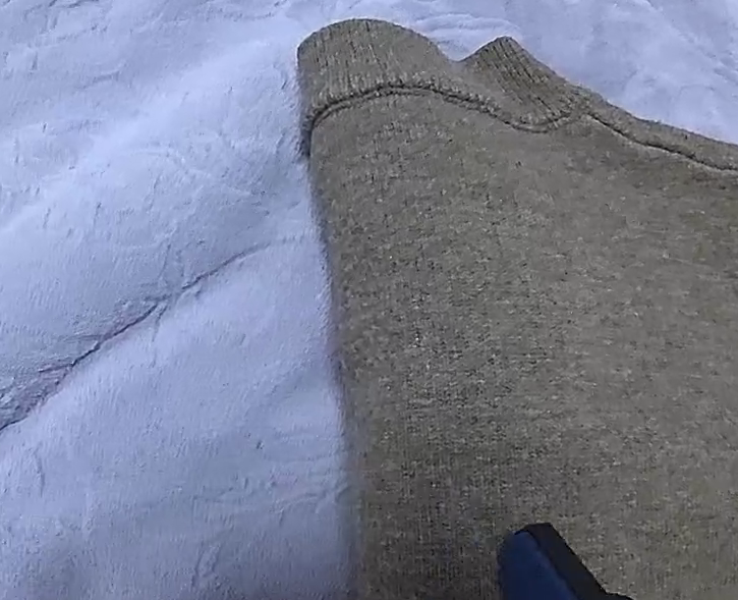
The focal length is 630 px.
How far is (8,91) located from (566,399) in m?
0.182

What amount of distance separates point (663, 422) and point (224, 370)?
11.3 cm

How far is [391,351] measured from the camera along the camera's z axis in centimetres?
13.9

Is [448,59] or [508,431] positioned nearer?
[508,431]

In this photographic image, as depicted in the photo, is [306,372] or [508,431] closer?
[508,431]

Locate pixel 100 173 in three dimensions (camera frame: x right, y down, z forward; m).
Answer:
(-0.073, -0.036, 0.160)

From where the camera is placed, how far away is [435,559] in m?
0.121

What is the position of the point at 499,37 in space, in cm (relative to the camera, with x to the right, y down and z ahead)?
(4.8, -9.0, 20.3)

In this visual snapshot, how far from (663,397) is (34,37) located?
0.214 m

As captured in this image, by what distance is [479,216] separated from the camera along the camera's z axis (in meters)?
0.149

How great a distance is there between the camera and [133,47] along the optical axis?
0.583ft

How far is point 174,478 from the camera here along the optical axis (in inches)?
5.80

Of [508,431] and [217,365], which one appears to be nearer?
[508,431]

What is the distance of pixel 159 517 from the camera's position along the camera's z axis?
0.467 ft

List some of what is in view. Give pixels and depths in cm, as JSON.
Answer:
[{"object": "sweater", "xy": [590, 364], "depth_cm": 14.1}, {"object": "collar", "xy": [499, 79], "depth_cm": 17.8}, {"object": "blanket", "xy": [31, 261], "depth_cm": 14.8}]

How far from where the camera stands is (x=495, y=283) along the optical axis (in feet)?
0.469

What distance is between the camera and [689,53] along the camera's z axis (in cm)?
22.0

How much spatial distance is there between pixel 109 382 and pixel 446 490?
89 mm
